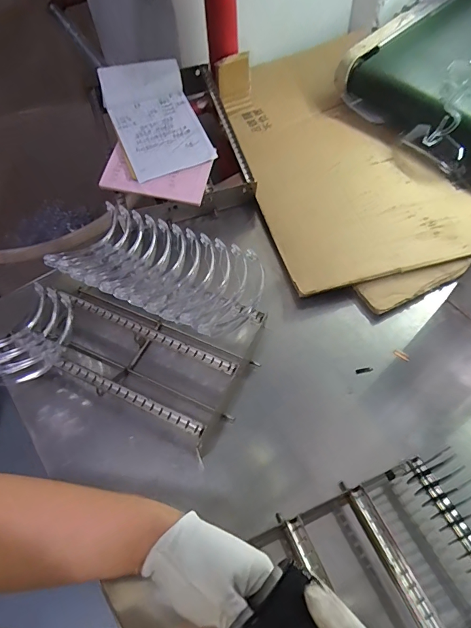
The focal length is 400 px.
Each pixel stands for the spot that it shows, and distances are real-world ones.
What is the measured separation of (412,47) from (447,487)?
0.84 metres

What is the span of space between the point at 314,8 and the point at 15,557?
1.10 metres

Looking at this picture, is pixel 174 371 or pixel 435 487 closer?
pixel 435 487

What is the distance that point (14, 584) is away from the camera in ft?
1.02

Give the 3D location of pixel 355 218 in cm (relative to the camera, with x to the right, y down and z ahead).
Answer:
(21.0, -16.7, 70.1)

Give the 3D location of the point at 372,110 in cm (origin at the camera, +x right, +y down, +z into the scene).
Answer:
(29.3, -43.4, 85.6)

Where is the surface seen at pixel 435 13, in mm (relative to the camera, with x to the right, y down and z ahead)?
(416, -626, 833)

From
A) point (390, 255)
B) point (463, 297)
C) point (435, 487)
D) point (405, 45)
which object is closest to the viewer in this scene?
point (435, 487)

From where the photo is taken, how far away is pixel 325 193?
733 millimetres

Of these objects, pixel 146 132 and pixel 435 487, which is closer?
pixel 435 487

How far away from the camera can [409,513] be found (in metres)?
0.52

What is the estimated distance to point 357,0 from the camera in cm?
93.2

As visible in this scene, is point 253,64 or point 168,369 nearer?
point 168,369

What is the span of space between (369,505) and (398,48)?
0.87 meters

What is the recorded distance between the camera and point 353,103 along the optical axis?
2.896ft

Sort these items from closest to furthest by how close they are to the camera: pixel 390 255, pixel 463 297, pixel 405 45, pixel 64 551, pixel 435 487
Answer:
pixel 64 551
pixel 435 487
pixel 463 297
pixel 390 255
pixel 405 45

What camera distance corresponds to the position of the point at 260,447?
537mm

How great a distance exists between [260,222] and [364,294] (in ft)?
0.80

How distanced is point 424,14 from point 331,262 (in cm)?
62.1

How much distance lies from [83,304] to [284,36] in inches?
29.57

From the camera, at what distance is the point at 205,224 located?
2.404 ft

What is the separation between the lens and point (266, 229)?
0.72m

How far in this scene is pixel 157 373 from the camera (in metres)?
0.65
